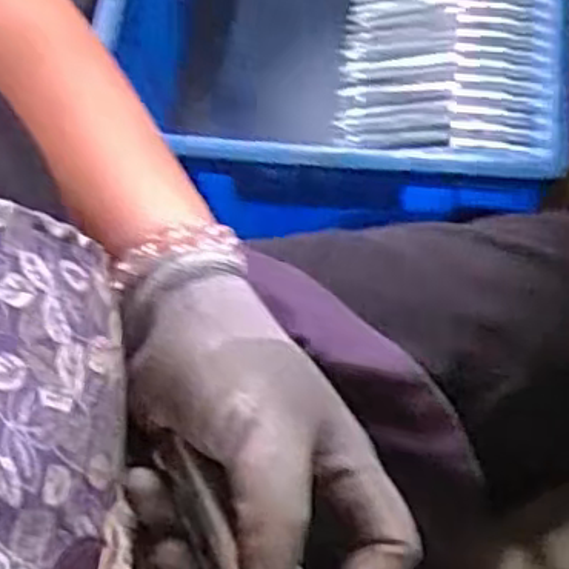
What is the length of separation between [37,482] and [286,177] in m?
0.341

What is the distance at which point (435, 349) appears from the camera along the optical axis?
0.419 m

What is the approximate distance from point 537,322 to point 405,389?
69 millimetres

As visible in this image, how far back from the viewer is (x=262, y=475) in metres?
0.292

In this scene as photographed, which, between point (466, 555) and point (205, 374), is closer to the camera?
point (205, 374)

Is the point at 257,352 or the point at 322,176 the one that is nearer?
the point at 257,352

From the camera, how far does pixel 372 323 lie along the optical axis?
430 mm

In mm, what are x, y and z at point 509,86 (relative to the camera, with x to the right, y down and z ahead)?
(151, -132, 604)

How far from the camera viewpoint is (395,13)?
0.677m

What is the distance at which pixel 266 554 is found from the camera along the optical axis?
11.42 inches

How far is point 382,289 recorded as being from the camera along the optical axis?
0.437 m

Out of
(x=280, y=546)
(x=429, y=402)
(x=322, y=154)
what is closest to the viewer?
(x=280, y=546)

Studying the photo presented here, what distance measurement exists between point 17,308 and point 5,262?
1.3cm

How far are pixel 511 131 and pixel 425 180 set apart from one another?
0.329 feet

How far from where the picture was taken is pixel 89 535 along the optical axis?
0.846 ft

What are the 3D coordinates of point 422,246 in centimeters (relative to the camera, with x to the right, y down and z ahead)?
(7.0, -1.9, 45.3)

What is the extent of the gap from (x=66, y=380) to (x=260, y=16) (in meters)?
0.538

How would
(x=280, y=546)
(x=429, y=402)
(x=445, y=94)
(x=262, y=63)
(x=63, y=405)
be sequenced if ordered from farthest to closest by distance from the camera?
(x=262, y=63), (x=445, y=94), (x=429, y=402), (x=280, y=546), (x=63, y=405)

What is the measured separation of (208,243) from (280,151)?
19.8cm

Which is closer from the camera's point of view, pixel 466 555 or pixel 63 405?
pixel 63 405

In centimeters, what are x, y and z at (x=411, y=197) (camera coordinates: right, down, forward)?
(7.7, -5.2, 54.6)

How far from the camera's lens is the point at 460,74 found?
2.031 feet

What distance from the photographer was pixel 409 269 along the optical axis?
1.440 feet
